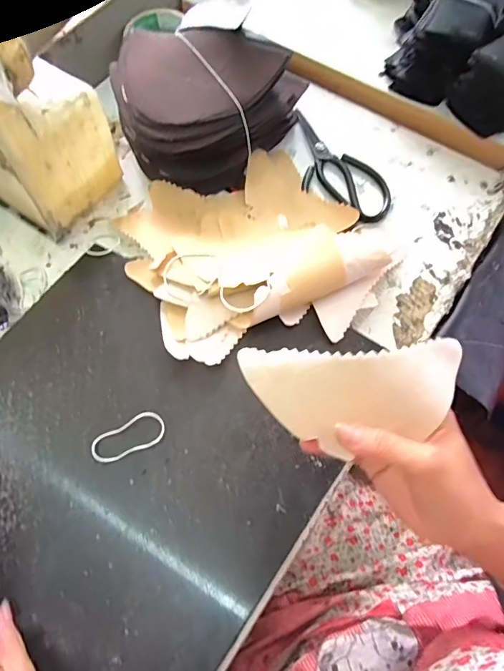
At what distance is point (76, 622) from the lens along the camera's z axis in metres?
0.346

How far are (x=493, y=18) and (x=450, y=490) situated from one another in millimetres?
520

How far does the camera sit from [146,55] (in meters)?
0.482

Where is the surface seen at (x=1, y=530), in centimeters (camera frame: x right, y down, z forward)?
(-21.3, 16.5, 37.1)

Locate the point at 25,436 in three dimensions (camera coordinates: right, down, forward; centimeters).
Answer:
(-20.8, 9.3, 40.1)

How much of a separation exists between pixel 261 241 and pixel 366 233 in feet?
0.402

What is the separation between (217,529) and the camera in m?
0.371

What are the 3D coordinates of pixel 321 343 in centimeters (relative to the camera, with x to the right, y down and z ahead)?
(6.9, 0.7, 43.0)

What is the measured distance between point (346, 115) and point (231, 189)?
18.8 centimetres

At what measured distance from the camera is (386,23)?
0.586 m

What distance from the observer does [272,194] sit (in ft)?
1.671

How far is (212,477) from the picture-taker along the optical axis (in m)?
0.387

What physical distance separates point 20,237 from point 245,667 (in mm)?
493

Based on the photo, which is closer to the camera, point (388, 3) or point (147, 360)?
point (147, 360)

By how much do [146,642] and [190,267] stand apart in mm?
328

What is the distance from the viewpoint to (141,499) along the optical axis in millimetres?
379

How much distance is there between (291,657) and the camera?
0.370 m

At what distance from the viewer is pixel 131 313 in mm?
445

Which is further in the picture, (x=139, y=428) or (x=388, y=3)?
(x=388, y=3)

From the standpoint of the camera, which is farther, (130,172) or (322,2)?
(322,2)

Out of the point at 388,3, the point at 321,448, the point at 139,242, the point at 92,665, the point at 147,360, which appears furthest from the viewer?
the point at 388,3

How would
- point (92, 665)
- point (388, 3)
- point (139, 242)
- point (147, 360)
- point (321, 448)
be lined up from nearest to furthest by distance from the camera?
point (321, 448) → point (92, 665) → point (147, 360) → point (139, 242) → point (388, 3)

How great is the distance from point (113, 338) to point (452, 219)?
39.9 cm
